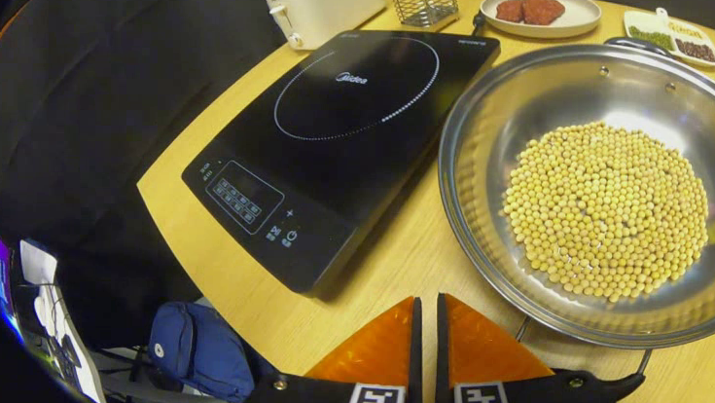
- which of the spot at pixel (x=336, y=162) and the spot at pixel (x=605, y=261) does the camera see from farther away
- the spot at pixel (x=336, y=162)
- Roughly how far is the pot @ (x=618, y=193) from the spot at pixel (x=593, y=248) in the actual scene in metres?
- 0.06 m
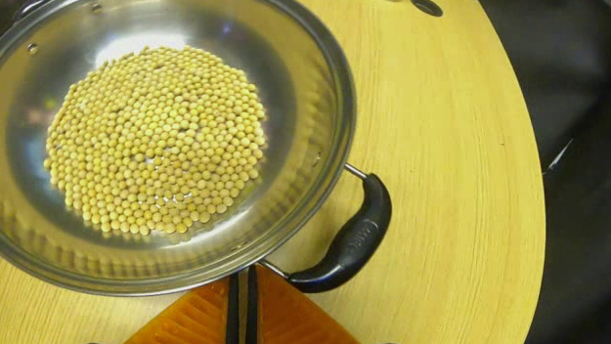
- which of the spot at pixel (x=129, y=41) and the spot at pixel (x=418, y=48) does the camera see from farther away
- the spot at pixel (x=418, y=48)
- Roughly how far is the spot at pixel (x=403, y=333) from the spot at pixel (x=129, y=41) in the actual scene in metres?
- 0.34 m
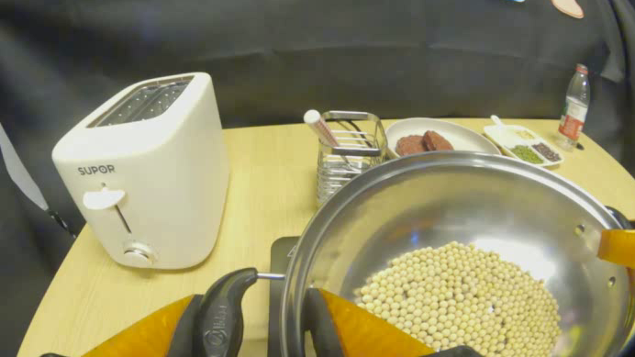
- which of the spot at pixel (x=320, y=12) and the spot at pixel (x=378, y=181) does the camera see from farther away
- the spot at pixel (x=320, y=12)
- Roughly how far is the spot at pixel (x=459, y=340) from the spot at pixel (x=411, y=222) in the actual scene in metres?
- 0.12 m
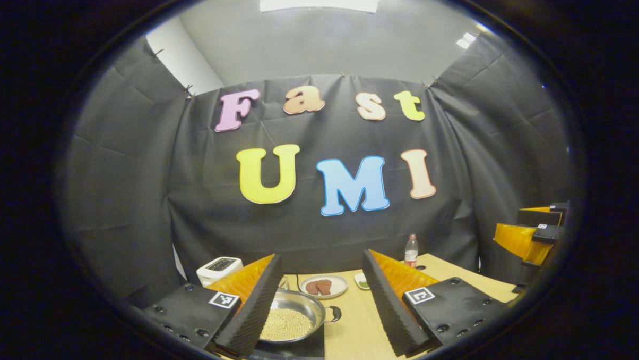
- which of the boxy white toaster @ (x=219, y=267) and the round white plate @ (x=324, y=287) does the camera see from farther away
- the round white plate
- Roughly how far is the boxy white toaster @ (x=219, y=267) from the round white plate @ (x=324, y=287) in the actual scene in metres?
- 0.46 m
